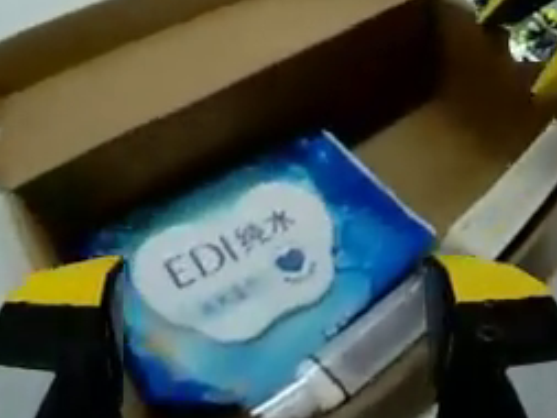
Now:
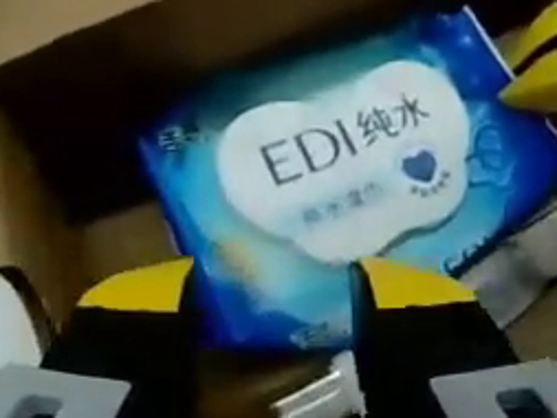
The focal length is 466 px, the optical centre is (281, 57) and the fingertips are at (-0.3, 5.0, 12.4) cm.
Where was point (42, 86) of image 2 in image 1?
[47, 202]
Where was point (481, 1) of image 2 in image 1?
[360, 107]
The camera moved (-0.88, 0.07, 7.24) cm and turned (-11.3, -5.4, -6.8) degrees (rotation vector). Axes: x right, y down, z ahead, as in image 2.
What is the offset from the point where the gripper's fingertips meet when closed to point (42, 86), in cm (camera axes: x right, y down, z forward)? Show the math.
Match in image 1: (47, 202)
Lens distortion: too large to triangulate
Depth by eye ≈ 14.2 cm
Right of the camera ≈ -8.0 cm
Down from the camera ≈ 1.0 cm
Offset = (right, down, depth) - fingertips = (-8.0, 1.0, 14.2) - (-0.3, 5.0, 12.4) = (-7.7, -4.0, 1.8) cm
Is that point where the fingertips would close? no
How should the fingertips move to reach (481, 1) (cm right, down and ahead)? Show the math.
Match in image 1: (360, 107)
Lens distortion: too large to triangulate
Depth by eye ≈ 24.2 cm
Right of the camera ≈ 11.2 cm
Down from the camera ≈ -3.2 cm
Offset = (right, down, depth) - fingertips = (11.2, -3.2, 24.2) - (-0.3, 5.0, 12.4) = (11.5, -8.2, 11.8) cm
Is that point where the fingertips would close? no
